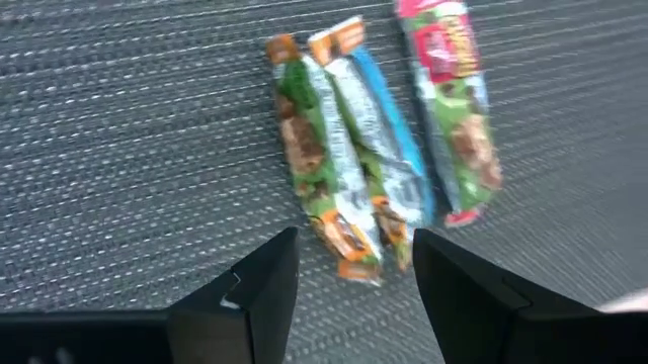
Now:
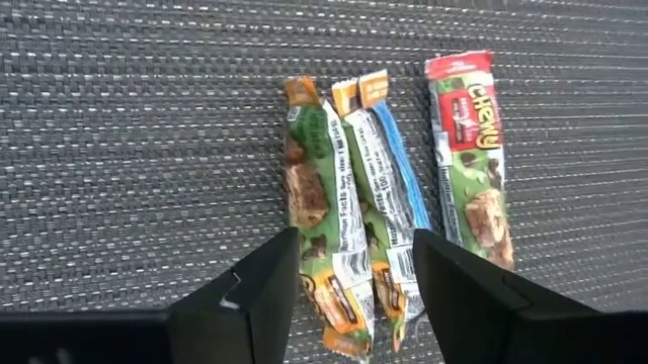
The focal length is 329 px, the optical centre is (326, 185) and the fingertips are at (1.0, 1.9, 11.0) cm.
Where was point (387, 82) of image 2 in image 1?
[361, 27]
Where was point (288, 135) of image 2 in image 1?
[277, 93]
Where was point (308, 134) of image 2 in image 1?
[294, 88]
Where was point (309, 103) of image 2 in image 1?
[290, 59]
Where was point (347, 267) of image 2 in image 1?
[349, 204]
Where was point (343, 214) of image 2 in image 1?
[339, 157]
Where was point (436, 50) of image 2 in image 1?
out of view
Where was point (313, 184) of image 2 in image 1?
[307, 133]
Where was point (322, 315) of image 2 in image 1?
[333, 249]
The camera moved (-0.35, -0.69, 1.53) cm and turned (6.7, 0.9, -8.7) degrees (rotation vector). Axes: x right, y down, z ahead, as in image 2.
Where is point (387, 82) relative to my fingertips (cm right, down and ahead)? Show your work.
Match in image 1: (361, 27)
Lens distortion: small
Without the rotation = (361, 27) rotated by (-6.7, -0.9, 8.7) degrees = (374, 78)
Shift in x = 374 − 387 = -13 px
Pixels from centre = 374 − 326 = 48 px
Depth = (focal length × move right − pixels from centre × move ahead) / shift = (329 × (-0.35) − 48 × 1.53) / (-13) = (-115.15 − 73.44) / (-13) = -188.59 / (-13) = 14.5 cm
Right of the camera = (x − centre x) × depth / focal length = (387 − 326) × 14.5 / 329 = 2.7 cm
Down from the camera = (y − centre y) × depth / focal length = (82 − 185) × 14.5 / 329 = -4.5 cm
From the fingertips = (right, down, depth) − fingertips = (2.7, -4.5, 14.5) − (1.0, 1.9, 11.0) = (1.7, -6.4, 3.5) cm
Between the fingers? no
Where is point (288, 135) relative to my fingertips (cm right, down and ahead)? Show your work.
Match in image 1: (277, 93)
Lens distortion: small
Without the rotation = (277, 93) rotated by (-6.7, -0.9, 8.7) degrees = (284, 127)
Shift in y = 127 − 135 = -8 px, too small to triangulate
Estimated depth ≈ 15.1 cm
Right of the camera = (x − centre x) × depth / focal length = (288 − 326) × 15.1 / 329 = -1.7 cm
Down from the camera = (y − centre y) × depth / focal length = (135 − 185) × 15.1 / 329 = -2.3 cm
From the fingertips = (right, down, depth) − fingertips = (-1.7, -2.3, 15.1) − (1.0, 1.9, 11.0) = (-2.7, -4.2, 4.1) cm
Between the fingers? no
